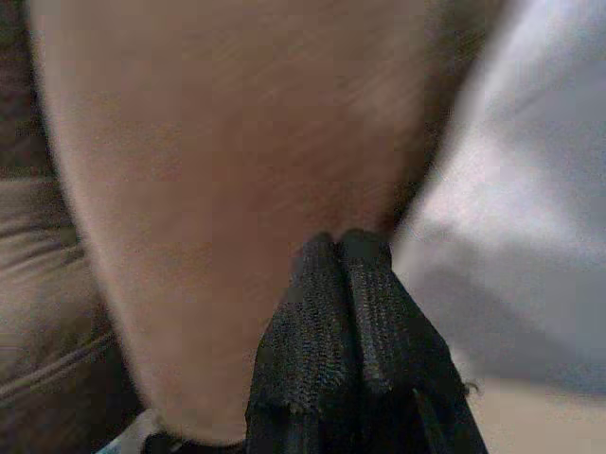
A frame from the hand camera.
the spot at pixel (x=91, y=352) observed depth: 331 mm
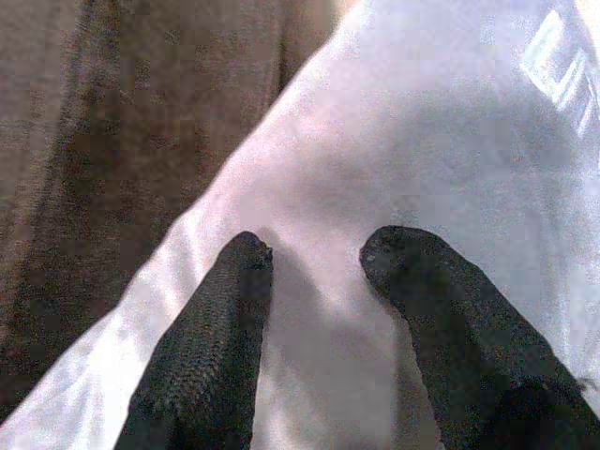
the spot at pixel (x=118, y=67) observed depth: 141 mm
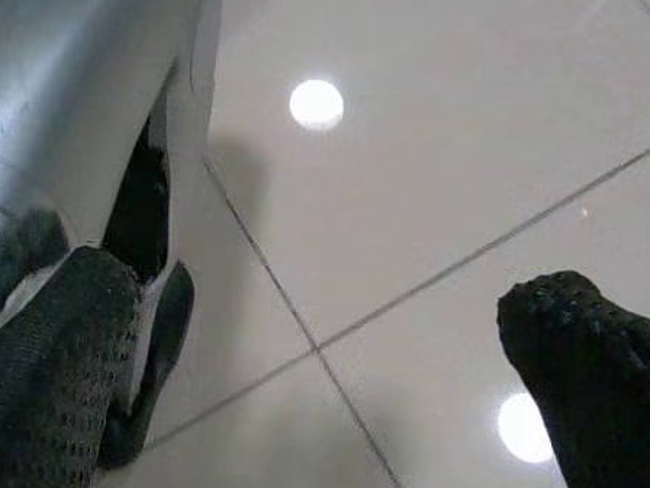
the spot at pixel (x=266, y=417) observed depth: 550 mm
